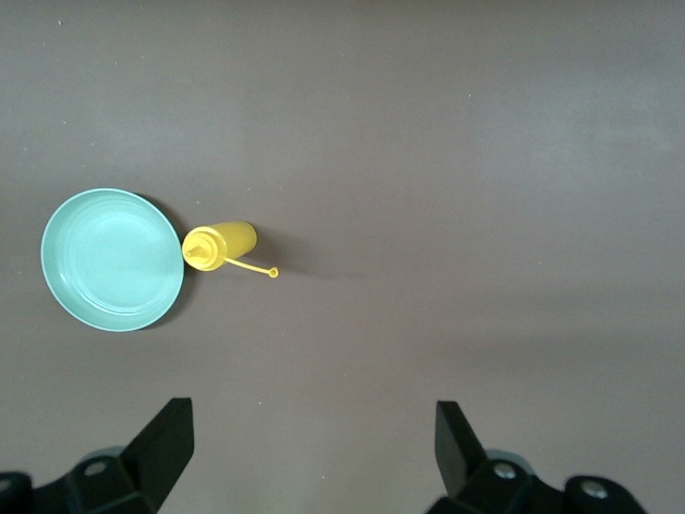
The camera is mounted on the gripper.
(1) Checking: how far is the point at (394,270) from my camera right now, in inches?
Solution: 22.6 in, roughly.
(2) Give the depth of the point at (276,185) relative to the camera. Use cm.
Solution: Its depth is about 56.3 cm.
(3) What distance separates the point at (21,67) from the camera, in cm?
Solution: Somewhere near 55.2 cm.
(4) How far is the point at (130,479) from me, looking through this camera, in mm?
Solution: I'd estimate 109 mm.
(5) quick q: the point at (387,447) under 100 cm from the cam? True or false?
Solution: True
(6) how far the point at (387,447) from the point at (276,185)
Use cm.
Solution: 41.5 cm or so.
